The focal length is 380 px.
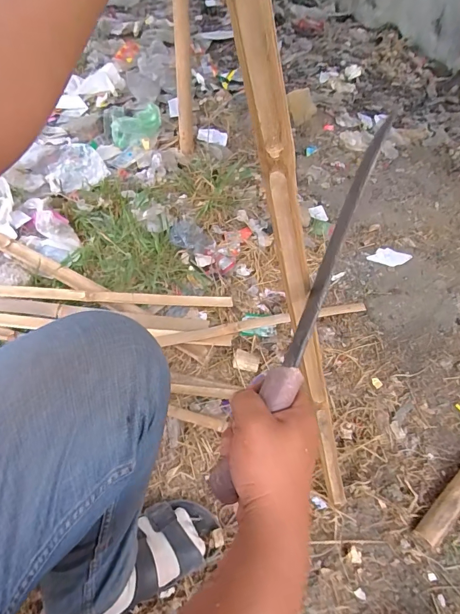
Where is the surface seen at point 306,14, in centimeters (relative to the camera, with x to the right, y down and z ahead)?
(40.3, -155.2, 196.6)

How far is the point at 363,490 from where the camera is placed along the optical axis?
66.9 centimetres

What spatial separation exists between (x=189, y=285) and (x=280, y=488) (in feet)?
2.272

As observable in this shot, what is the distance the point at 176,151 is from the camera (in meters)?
1.199

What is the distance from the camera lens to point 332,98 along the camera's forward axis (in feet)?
4.548

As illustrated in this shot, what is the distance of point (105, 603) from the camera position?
1.605 feet

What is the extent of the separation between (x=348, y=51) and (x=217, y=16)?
2.375 feet

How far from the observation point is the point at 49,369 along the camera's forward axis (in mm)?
345

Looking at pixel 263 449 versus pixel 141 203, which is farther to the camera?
pixel 141 203

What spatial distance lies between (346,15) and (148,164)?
66.21 inches

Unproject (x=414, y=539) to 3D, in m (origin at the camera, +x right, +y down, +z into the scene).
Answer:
(0.294, 0.370, 0.622)

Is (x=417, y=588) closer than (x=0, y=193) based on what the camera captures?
Yes

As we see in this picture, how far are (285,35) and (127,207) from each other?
128.3cm

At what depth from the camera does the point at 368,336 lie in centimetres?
85.6

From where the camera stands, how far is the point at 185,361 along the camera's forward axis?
0.823m

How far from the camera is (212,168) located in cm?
115.0

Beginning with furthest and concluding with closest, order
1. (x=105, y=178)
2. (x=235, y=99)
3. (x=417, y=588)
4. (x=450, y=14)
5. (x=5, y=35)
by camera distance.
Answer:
1. (x=450, y=14)
2. (x=235, y=99)
3. (x=105, y=178)
4. (x=417, y=588)
5. (x=5, y=35)

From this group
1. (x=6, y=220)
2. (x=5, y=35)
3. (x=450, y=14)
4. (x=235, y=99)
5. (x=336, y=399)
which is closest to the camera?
(x=5, y=35)

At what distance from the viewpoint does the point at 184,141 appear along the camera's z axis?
3.871 feet

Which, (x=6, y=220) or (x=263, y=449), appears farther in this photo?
(x=6, y=220)

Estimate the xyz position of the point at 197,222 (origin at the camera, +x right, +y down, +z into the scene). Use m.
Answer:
(-0.092, -0.234, 1.040)

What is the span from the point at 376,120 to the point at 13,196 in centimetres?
123.3

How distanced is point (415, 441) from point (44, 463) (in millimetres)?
657
